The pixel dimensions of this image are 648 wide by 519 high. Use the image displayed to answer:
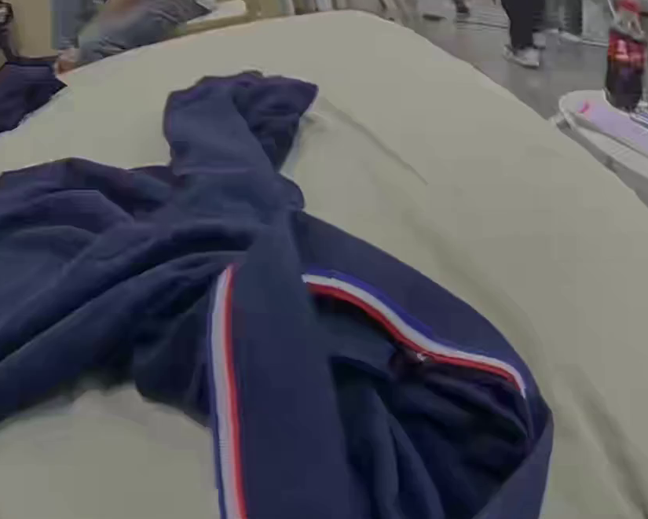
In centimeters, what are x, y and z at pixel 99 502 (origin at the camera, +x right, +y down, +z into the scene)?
(-10.3, 11.6, 17.1)

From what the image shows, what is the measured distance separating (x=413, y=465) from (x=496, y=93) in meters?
0.50

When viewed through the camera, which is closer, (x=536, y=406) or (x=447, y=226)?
(x=536, y=406)

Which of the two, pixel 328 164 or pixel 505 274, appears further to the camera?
pixel 328 164

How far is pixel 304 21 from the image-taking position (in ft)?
3.15

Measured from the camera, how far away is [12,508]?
0.535 ft

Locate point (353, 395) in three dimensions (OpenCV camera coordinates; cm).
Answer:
(1.5, 6.0, 19.9)

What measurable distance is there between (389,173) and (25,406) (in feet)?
1.08

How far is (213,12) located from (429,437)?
1.59m

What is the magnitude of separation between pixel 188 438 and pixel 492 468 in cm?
14.9

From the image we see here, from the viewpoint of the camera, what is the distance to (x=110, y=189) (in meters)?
0.36

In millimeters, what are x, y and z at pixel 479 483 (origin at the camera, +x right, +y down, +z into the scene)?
(78, 93, 184)

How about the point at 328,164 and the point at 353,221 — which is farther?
the point at 328,164

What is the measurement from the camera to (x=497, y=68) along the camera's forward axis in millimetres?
2179

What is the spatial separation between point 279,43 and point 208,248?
662mm

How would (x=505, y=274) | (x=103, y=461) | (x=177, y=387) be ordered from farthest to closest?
(x=505, y=274)
(x=177, y=387)
(x=103, y=461)

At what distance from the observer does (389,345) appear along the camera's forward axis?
211 millimetres

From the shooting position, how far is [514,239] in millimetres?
317

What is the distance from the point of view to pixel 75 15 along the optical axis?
1238mm

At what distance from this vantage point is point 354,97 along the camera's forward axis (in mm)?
531

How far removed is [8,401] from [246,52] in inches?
28.64

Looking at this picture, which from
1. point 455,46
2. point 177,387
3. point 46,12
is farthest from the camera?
point 455,46

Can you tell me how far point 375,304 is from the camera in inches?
8.56
